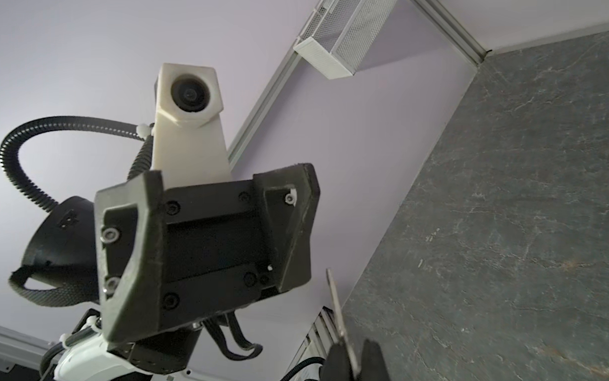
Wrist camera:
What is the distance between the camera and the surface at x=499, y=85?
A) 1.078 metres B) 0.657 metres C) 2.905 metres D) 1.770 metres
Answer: B
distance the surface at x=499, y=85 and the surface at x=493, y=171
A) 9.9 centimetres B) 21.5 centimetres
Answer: B
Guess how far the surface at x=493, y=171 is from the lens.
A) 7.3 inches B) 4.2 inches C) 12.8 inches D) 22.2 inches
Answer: D
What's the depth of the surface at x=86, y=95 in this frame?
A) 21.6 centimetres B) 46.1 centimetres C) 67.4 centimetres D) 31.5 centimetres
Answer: C
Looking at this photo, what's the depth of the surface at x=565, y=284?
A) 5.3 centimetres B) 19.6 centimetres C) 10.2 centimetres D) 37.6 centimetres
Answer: D
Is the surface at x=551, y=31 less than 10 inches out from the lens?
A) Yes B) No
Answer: B
